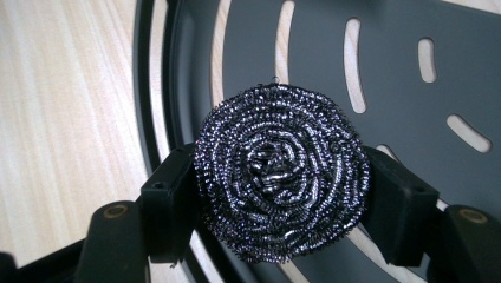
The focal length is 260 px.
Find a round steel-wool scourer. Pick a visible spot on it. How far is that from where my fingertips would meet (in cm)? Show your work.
Where the fingertips would meet: pixel (270, 161), depth: about 11.2 cm
Round steel-wool scourer: pixel (282, 162), depth: about 7.5 cm
Ahead = object depth - fingertip depth = 7.5 - 11.2 = -3.7 cm
Right of the fingertips: about 0.1 cm
Down from the fingertips: about -0.2 cm
Distance = sqrt(ahead^2 + right^2 + down^2) = sqrt((-3.7)^2 + 0.1^2 + (-0.2)^2) = 3.7 cm
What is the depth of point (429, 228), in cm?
6.7
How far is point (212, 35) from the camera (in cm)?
15.9
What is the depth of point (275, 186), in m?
0.07
